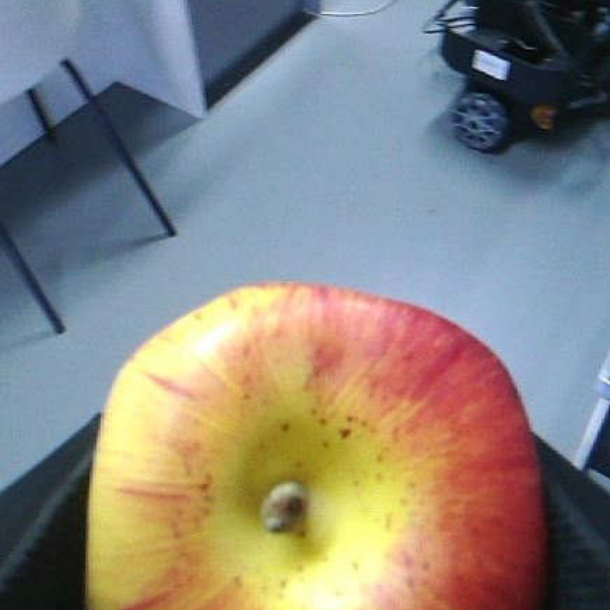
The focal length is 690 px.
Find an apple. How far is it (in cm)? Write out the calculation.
Position in the image: (314, 469)
Opposite edges: (93, 467), (537, 467)
Apparent size = 537 - 93 = 444 px
Physical size: about 6.0 cm
Depth = focal length * physical size / apparent size = 690 * 6.0 / 444 = 9.3 cm
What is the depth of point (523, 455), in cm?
9.5
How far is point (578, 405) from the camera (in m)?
1.359
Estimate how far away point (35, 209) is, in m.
1.717
